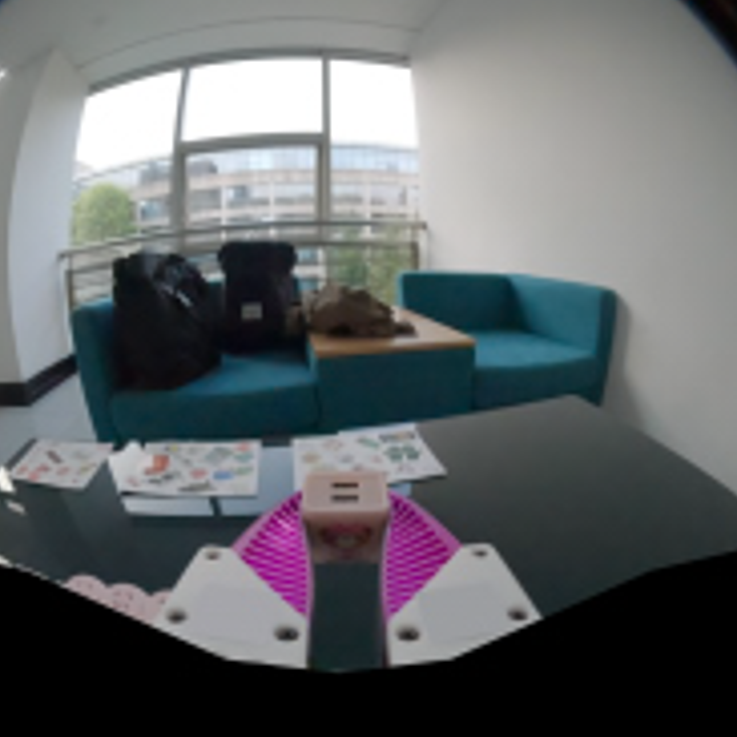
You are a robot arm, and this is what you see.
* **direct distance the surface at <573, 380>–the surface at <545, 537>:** 98 centimetres
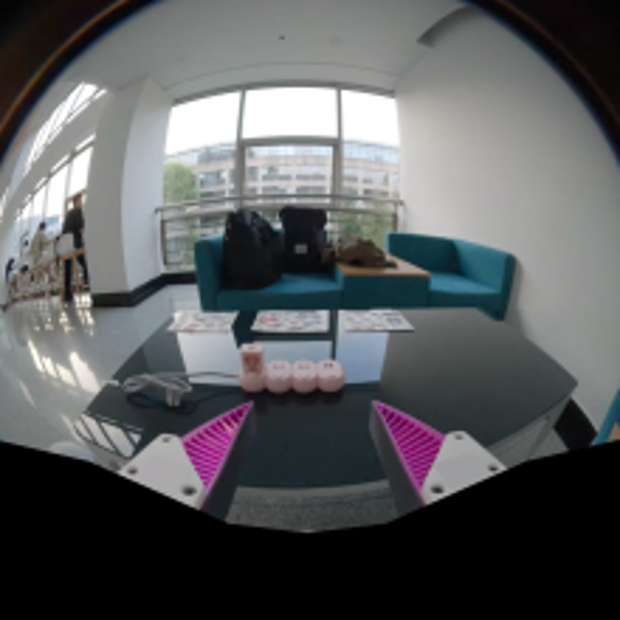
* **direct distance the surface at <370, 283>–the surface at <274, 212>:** 232 centimetres
